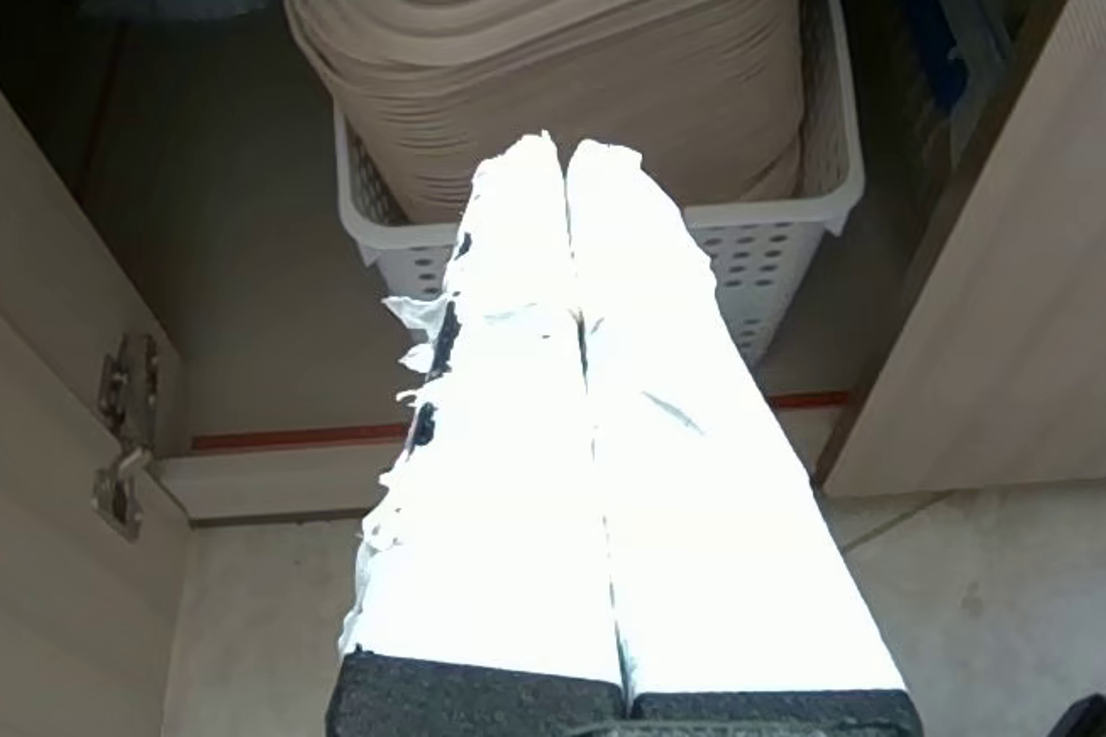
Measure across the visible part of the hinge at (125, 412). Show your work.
True size ≈ 10.9 cm
Endpoints: (117, 531), (132, 334)
Size in the image = √((132 − 117)² + (531 − 334)²) = 198 px
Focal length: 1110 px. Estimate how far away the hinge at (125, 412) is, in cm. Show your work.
Distance from the camera = focal length × true size ÷ size in the image = 1110 × 10.9 ÷ 198 = 61.1 cm
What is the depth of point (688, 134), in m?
0.54
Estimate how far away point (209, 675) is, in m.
0.70
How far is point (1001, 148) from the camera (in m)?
0.38
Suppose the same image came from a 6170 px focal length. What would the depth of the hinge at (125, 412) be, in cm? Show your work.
Distance from the camera = focal length × true size ÷ size in the image = 6170 × 10.9 ÷ 198 = 339.7 cm
